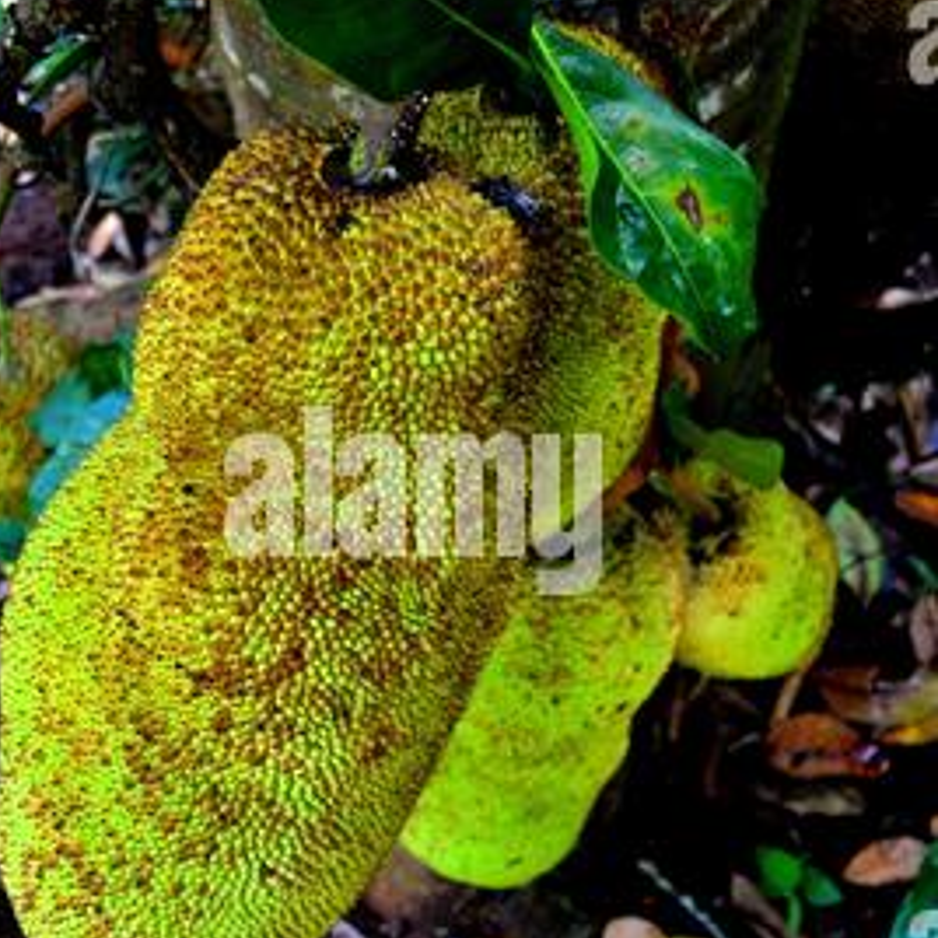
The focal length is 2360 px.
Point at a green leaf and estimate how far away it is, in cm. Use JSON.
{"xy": [659, 190], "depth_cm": 90.5}
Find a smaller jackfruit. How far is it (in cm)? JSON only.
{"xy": [551, 719], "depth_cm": 130.7}
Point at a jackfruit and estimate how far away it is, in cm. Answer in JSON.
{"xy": [306, 656], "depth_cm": 106.3}
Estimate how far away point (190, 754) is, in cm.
107.3
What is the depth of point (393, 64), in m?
0.910
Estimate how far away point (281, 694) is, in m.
1.067
